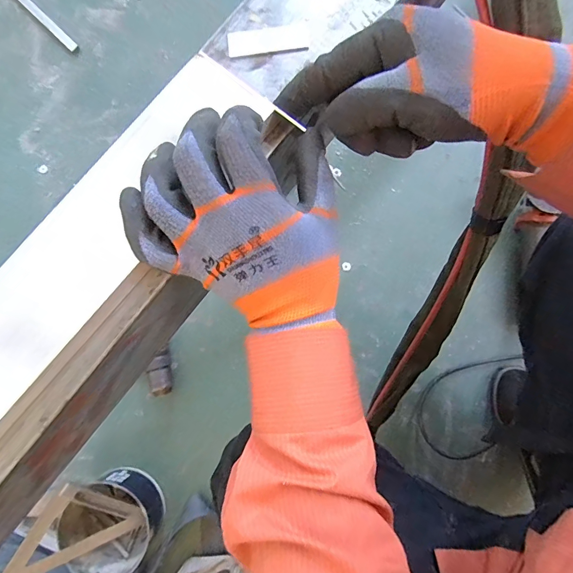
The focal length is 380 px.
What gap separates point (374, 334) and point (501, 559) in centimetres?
43.9

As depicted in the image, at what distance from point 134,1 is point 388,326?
37.49 inches

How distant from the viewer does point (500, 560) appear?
32.6 centimetres

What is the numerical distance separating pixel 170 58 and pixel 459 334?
2.907 ft

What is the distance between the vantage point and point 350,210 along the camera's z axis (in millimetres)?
757

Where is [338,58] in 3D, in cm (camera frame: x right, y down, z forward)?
(3.2, -13.9, 22.7)

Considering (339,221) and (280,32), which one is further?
(339,221)

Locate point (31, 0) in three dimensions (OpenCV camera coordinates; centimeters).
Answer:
(-61.9, -69.5, 90.9)

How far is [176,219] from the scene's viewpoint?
0.727ft

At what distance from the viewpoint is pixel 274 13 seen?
0.950 feet

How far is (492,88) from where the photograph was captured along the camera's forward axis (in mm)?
196

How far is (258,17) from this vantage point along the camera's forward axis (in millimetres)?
288

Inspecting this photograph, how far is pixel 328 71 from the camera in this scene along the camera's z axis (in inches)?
9.12

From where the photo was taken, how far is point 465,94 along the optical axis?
196 mm

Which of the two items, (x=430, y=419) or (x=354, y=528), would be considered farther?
(x=430, y=419)

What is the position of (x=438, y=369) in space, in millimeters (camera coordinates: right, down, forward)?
(288, 158, 715)

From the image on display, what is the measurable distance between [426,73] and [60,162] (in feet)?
2.894

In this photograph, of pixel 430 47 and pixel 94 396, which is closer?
pixel 430 47

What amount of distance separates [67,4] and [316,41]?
0.996 m

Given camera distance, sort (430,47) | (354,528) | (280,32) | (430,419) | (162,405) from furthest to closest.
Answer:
(162,405) → (430,419) → (280,32) → (354,528) → (430,47)

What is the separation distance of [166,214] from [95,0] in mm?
1038

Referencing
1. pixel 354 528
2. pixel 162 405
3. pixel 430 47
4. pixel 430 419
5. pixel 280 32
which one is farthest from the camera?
pixel 162 405

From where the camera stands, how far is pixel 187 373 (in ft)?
2.475
